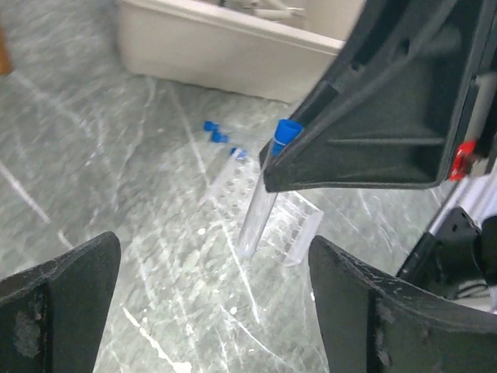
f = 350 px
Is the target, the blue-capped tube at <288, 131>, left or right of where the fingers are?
right
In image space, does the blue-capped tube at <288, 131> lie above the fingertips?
yes
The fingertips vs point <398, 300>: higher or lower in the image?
higher
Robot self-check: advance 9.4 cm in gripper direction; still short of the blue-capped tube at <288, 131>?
no
